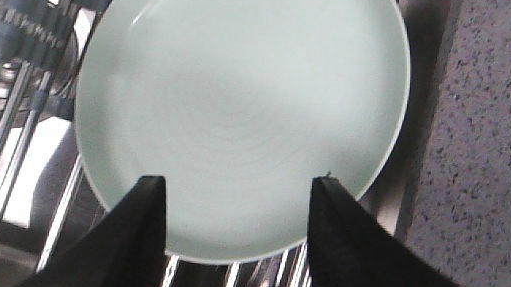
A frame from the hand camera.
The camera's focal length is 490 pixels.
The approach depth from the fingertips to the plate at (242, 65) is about 6 in.
